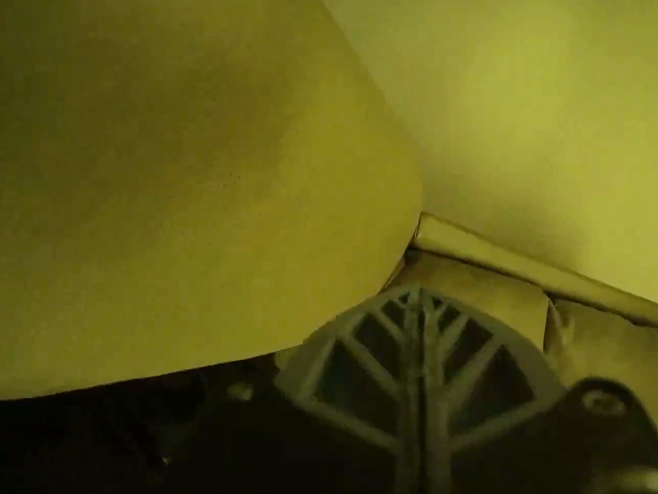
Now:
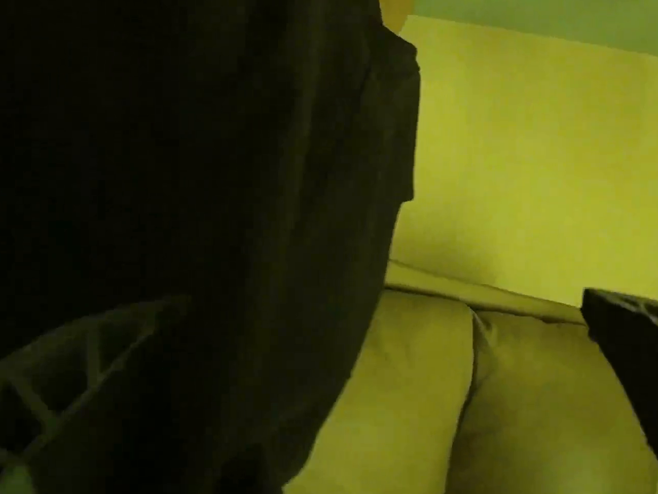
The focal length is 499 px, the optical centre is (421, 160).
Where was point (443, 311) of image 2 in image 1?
[514, 293]
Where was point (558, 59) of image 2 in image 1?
out of view
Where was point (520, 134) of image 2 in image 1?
[629, 101]
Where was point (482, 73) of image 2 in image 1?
[593, 28]
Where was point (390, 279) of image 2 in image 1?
[455, 251]
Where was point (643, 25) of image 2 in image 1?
out of view
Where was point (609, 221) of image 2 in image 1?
out of view
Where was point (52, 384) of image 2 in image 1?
on the gripper
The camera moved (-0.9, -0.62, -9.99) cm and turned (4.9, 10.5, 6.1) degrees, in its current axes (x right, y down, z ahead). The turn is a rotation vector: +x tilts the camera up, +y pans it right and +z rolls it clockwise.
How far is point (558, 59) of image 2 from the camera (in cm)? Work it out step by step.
Match in image 1: out of view, so can't triangulate
Depth by eye ≈ 134.8 cm
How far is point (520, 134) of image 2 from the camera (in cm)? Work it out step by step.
Match in image 1: (629, 101)
Lens distortion: small
Without the rotation = (629, 101) rotated by (-4.9, -10.5, -6.1) degrees = (523, 130)
Disparity in y = 130 − 134 = -4 px, too small to triangulate
Depth by eye ≈ 128.1 cm
